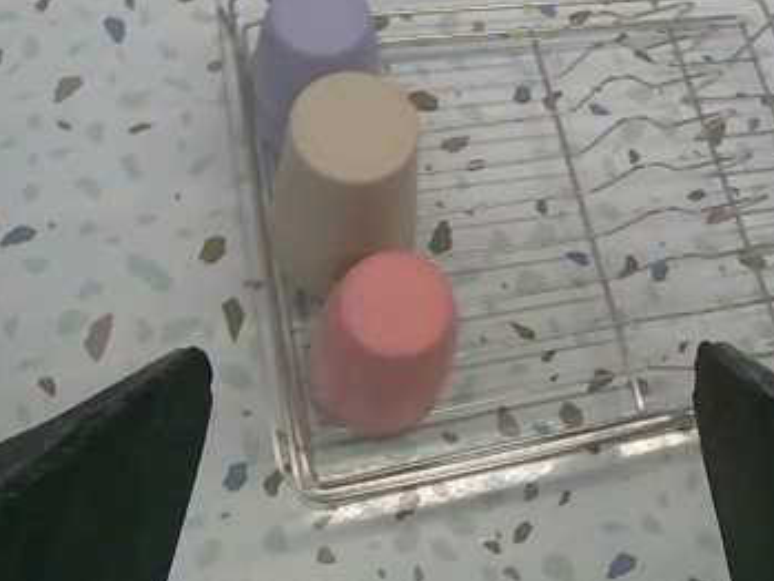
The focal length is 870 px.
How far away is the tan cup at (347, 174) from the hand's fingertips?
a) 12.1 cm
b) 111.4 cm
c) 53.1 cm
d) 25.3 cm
d
